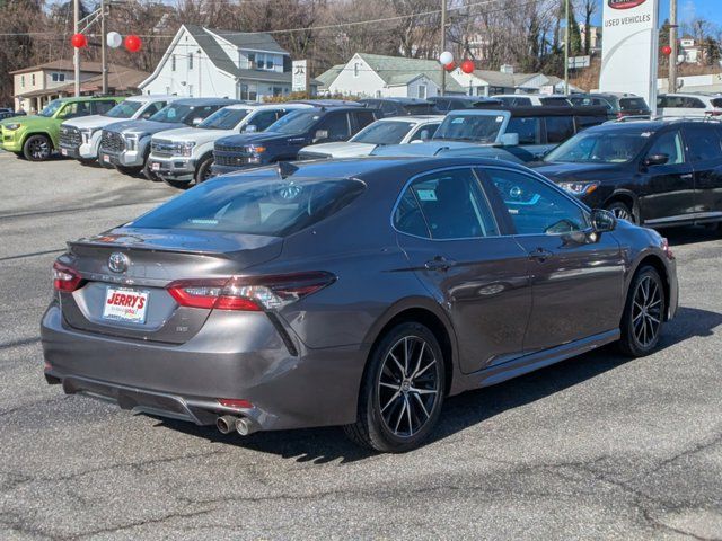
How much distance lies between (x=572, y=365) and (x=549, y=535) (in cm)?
314

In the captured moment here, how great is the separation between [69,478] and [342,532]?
1555 mm

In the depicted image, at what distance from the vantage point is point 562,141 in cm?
1705

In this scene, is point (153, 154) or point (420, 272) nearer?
point (420, 272)

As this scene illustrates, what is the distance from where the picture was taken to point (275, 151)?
59.9ft

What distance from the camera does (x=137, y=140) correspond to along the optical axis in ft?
74.4

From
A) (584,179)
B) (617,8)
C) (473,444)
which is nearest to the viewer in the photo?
(473,444)

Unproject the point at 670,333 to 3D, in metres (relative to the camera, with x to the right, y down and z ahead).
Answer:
(2.70, 0.55, 8.35)

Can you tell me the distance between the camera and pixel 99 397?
16.6ft

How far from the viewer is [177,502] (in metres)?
4.62

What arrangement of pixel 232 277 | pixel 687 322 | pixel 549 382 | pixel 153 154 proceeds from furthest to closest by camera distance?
pixel 153 154
pixel 687 322
pixel 549 382
pixel 232 277

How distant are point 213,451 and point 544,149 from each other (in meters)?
12.3

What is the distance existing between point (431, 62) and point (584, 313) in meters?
74.8

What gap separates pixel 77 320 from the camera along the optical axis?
5.12m

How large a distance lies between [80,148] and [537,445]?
72.1 feet

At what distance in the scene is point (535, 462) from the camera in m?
5.16

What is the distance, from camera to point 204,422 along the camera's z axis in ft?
15.5

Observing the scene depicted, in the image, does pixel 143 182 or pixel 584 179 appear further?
pixel 143 182

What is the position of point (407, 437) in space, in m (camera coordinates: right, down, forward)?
(0.26, 0.92, 5.27)

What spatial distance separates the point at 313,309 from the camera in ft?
15.4

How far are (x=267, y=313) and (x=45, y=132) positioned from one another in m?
25.4

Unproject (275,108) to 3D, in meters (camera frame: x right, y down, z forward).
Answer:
(-1.94, -3.69, 21.80)

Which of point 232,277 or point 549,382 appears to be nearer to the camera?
point 232,277
